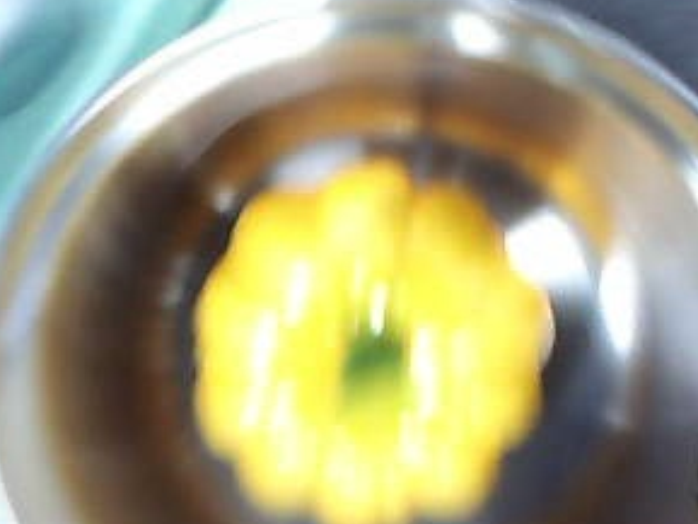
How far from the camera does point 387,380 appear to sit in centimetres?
23.7

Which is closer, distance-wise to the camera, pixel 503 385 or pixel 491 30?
pixel 491 30

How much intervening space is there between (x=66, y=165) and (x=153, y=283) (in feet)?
0.151

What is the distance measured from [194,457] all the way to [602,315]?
0.095 metres

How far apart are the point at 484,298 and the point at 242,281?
5.3 cm

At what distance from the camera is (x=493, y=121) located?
0.740ft

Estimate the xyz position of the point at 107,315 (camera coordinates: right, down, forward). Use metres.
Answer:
(-0.051, 0.011, 0.227)

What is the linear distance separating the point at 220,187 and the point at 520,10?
0.078 m

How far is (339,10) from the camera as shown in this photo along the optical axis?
0.200 meters

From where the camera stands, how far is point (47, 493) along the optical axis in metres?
0.212

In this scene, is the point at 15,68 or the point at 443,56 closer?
the point at 443,56

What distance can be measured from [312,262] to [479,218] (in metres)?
0.038

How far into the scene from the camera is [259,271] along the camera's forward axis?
9.49 inches

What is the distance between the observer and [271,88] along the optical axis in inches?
8.34

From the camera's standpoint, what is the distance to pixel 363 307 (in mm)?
234

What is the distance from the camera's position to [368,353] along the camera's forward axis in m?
0.236

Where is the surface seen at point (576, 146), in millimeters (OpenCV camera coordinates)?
(44, -23, 212)

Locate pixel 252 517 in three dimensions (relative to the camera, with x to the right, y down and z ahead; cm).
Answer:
(-2.1, 5.6, 24.3)

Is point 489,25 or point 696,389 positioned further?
point 696,389

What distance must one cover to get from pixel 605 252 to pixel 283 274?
0.068 metres

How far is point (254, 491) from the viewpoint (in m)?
0.243
